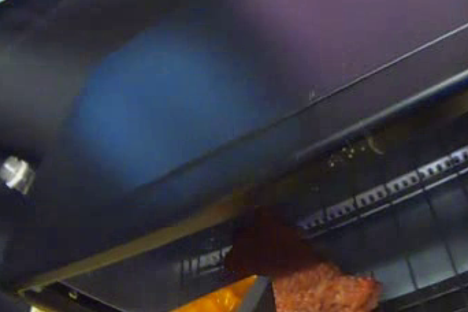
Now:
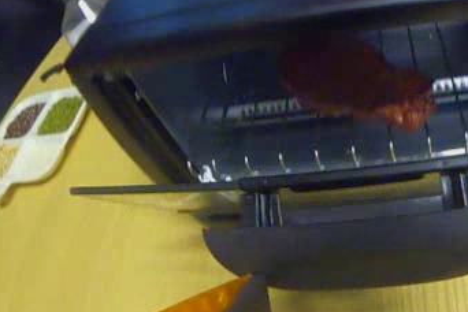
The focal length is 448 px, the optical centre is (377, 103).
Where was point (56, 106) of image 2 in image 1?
hidden
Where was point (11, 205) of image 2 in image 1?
out of view
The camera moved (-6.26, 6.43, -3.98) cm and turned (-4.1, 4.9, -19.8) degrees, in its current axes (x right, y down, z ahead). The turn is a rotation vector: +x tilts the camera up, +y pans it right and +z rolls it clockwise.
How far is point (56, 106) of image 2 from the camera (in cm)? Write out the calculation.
Match in image 1: hidden, so can't triangulate
Depth ≈ 42.5 cm
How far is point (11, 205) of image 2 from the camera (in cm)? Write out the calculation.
Match in image 1: out of view, so can't triangulate
Depth ≈ 34.1 cm
